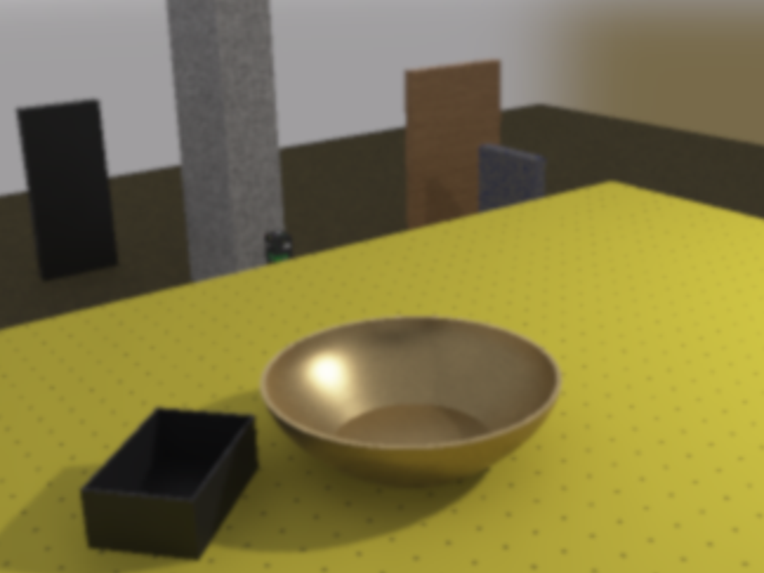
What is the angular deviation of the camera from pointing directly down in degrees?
69°
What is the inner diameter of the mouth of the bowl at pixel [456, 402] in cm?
24 cm
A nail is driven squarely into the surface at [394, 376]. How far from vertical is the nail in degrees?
43°
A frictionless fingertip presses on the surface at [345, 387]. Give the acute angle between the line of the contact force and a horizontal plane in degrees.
47°
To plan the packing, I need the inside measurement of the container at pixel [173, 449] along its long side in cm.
12 cm
